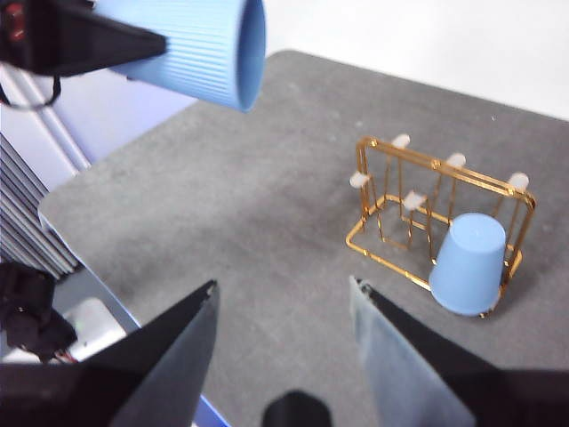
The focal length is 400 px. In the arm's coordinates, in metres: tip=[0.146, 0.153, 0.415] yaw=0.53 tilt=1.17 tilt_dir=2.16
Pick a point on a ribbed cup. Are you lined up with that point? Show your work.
Ribbed cup: at (192, 44)
Spot straight below the gripper: (317, 409)
Error right in the picture ≈ -0.063 m
Error up in the picture ≈ 0.189 m
Picture right, in the arm's axes = (cos(yaw), sin(yaw)) = (cos(0.53), sin(0.53)) = (0.863, 0.506)
Picture up, in the arm's axes = (-sin(yaw), cos(yaw)) = (-0.506, 0.863)
Move = error right × picture right + error up × picture up = -0.063 × (0.863, 0.506) + 0.189 × (-0.506, 0.863) = (-0.150, 0.131) m
New position = tip + move = (0.146, 0.153) + (-0.150, 0.131) = (-0.004, 0.284) m
Length of the move = √((-0.150)² + 0.131²) = 0.199 m
Lined up (within 0.02 m)? 0.199 ≥ 0.02, so no
